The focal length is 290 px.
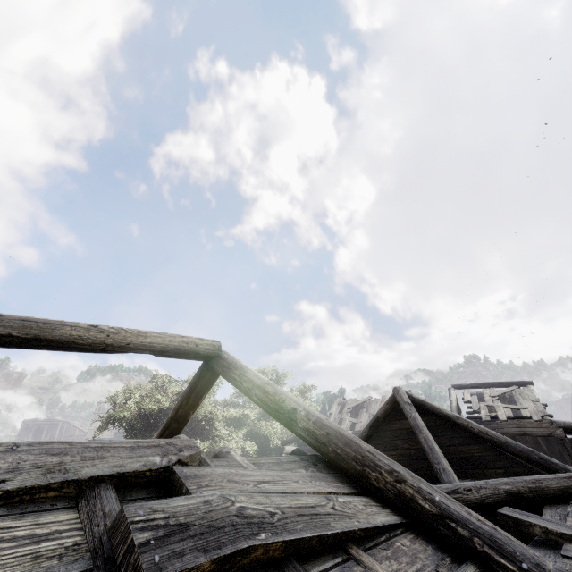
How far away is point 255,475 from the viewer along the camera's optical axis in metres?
2.43

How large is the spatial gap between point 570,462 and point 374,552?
1953 cm

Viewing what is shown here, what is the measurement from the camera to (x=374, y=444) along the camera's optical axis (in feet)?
39.8

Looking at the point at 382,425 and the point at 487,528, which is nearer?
the point at 487,528

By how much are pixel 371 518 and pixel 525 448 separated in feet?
32.6

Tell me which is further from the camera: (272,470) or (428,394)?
(428,394)

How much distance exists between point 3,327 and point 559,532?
7.03 metres

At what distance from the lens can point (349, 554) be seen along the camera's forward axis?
1989 mm

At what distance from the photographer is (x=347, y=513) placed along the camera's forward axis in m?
2.29

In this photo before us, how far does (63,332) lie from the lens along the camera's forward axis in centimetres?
415

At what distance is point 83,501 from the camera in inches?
64.9

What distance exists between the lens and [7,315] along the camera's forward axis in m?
3.88

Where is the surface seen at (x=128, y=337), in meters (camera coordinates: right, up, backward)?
(-2.60, -0.85, -4.72)

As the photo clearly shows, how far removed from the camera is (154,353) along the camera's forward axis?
499 centimetres

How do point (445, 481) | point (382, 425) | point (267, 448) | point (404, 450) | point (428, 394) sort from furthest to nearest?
point (428, 394) → point (267, 448) → point (382, 425) → point (404, 450) → point (445, 481)

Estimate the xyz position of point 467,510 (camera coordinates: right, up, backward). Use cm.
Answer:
(167, -207, -263)

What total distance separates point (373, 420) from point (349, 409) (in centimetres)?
1279

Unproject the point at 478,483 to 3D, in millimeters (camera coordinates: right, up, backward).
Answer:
(3538, -3637, -5254)

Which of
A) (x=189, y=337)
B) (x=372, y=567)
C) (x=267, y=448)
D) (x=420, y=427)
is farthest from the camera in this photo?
(x=267, y=448)

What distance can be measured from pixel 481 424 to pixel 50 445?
833 inches

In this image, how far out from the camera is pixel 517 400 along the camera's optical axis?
17.9m

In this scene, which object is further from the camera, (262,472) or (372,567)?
(262,472)

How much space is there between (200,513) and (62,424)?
262 feet
